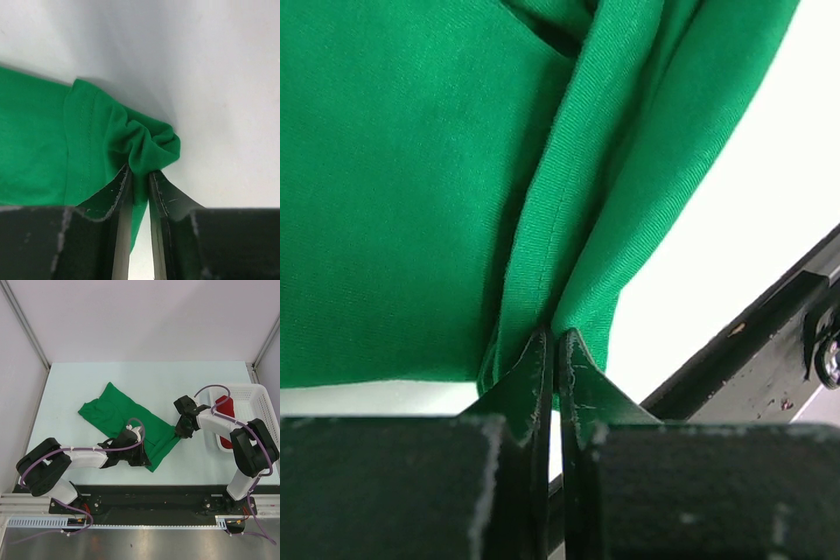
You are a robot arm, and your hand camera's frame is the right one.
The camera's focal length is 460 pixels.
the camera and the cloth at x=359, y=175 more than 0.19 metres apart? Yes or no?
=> No.
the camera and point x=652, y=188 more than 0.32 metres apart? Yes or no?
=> No.
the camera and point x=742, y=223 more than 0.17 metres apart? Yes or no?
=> Yes.
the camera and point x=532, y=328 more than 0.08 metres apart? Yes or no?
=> Yes.
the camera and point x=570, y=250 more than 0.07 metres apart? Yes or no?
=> Yes.
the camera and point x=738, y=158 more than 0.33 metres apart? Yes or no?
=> No.
